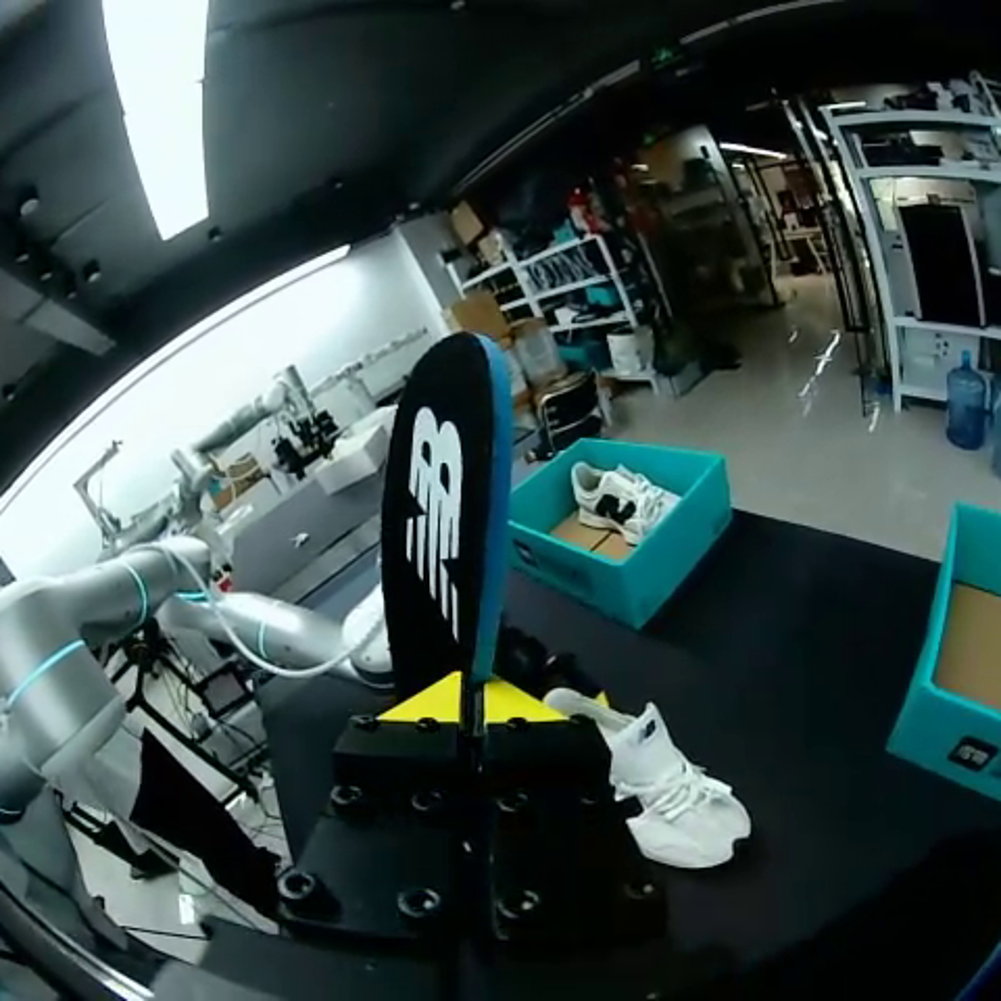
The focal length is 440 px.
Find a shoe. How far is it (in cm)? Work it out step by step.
Pixel: (620, 499)
Edge pixels: (605, 527), (630, 471)
Size in the image = √((630 - 605)² + (527 - 471)²) = 61 px
Real size ≈ 11.9 cm
Depth = focal length · real size / size in the image = 440 · 11.9 / 61 = 85.8 cm
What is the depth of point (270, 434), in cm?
392.9
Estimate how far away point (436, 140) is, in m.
3.17
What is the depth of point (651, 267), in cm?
271.0
